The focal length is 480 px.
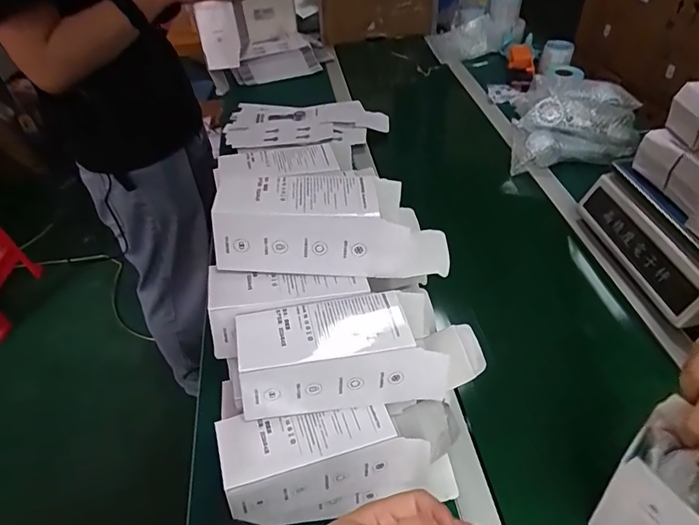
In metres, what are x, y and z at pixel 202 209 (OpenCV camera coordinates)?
(-0.334, -0.119, 1.079)

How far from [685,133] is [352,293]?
55.3 cm

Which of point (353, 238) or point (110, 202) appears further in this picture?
point (110, 202)

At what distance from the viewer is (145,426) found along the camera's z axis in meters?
1.870

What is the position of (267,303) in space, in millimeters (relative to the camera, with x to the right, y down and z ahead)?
(-82, 40, 472)

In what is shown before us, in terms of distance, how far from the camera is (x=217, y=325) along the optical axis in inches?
18.59

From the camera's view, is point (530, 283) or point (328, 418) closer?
point (328, 418)

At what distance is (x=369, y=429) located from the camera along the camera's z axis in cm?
45.3

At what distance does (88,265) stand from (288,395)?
1.694 meters

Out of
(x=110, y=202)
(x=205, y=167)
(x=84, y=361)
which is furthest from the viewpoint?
(x=84, y=361)

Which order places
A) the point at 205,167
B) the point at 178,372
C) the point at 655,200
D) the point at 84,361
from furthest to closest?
the point at 84,361 > the point at 178,372 > the point at 205,167 > the point at 655,200

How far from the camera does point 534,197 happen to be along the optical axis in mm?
1017

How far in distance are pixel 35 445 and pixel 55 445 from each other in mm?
65

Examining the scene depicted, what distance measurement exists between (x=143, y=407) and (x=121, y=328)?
0.343m

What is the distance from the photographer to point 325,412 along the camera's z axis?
463 millimetres

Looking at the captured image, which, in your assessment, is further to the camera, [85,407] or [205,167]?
[85,407]

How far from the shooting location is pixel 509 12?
1.344 meters

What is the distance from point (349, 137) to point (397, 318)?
0.596 m

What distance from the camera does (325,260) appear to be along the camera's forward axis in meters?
0.485

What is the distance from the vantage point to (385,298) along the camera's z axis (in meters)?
0.484

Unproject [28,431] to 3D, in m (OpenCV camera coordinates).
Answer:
(-1.179, 0.621, 1.745)

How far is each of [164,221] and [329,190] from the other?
0.705 metres

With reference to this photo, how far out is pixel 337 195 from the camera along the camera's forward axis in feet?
1.587
